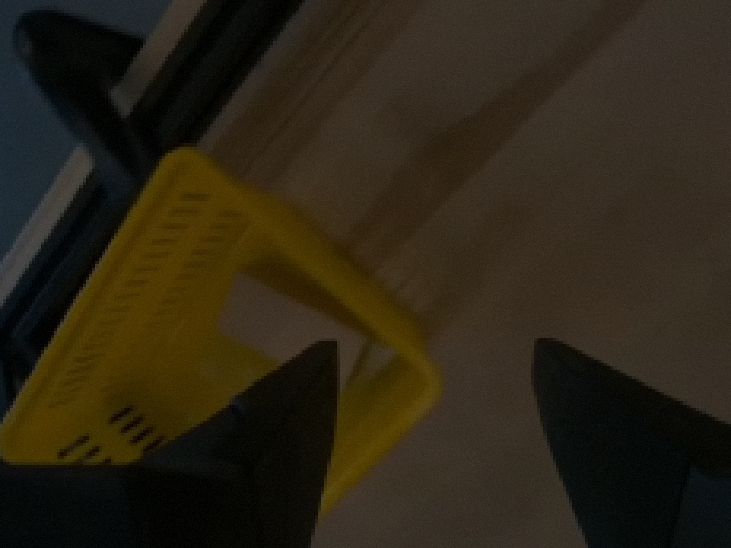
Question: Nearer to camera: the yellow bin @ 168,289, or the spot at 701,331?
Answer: The spot at 701,331

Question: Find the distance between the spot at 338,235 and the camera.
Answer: 21 centimeters

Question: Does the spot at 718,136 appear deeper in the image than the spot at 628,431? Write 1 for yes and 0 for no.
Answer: 1

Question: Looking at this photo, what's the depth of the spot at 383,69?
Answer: 19 centimeters

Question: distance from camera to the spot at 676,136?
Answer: 16 centimeters

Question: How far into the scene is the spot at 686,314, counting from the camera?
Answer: 17 centimeters

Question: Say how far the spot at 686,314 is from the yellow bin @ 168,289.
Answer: 20 centimeters

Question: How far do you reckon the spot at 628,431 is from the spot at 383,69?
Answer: 16 centimeters

